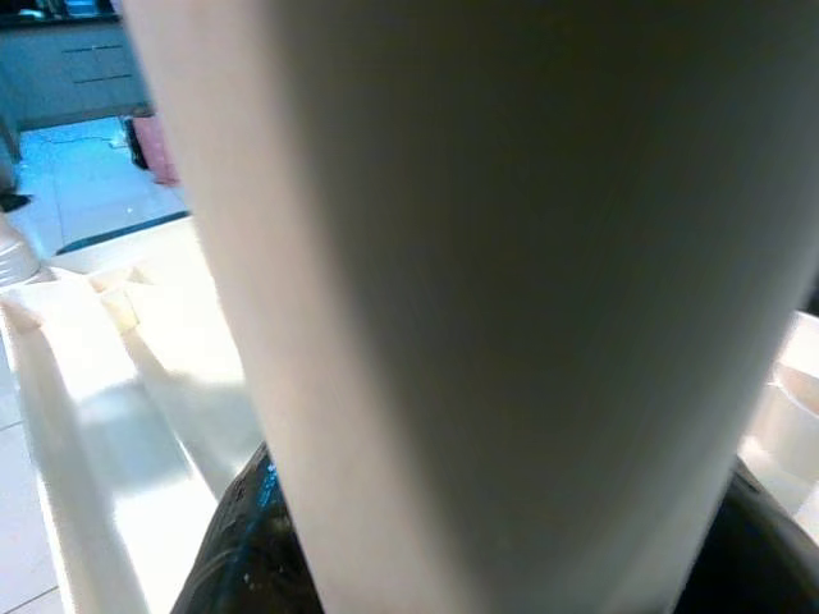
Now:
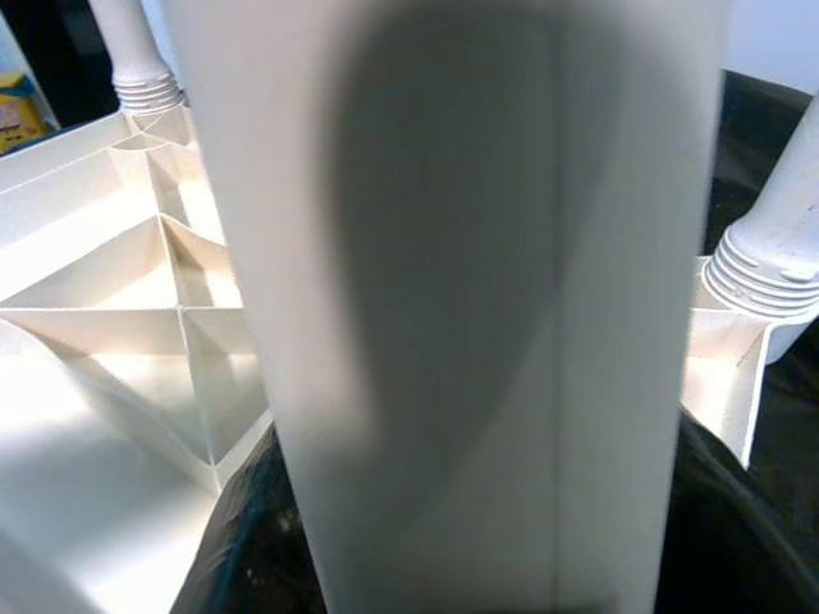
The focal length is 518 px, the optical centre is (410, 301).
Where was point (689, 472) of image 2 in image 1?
on the gripper
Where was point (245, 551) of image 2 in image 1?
on the gripper
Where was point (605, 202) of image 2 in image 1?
out of view
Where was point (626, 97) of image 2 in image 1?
out of view
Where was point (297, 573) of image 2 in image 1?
on the gripper
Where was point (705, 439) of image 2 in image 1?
on the gripper
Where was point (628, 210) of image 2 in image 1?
out of view
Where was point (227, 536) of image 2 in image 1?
on the gripper
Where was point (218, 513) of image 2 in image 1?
on the gripper
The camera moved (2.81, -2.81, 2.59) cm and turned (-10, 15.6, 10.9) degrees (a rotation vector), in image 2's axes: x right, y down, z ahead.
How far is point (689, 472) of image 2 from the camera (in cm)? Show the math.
Same point in image 1: it moves with the camera, so can't triangulate
Depth ≈ 6.3 cm
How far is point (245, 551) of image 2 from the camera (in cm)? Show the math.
Same point in image 1: it moves with the camera, so can't triangulate
Depth ≈ 5.8 cm
